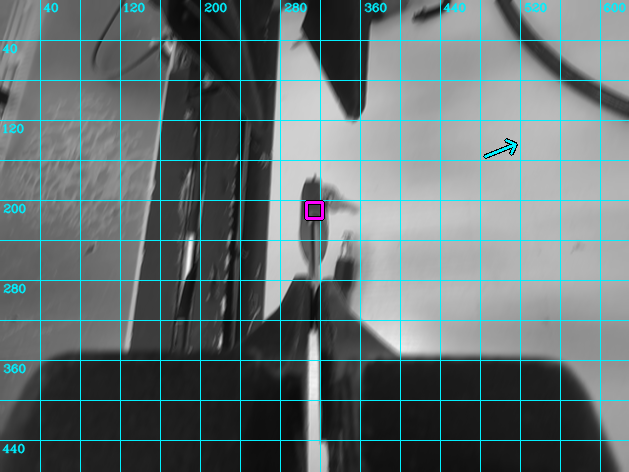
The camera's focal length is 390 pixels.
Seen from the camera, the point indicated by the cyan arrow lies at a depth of 321 millimeters.
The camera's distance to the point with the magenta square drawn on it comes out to 164 millimeters.
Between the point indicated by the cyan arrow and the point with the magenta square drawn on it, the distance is 239 millimeters.
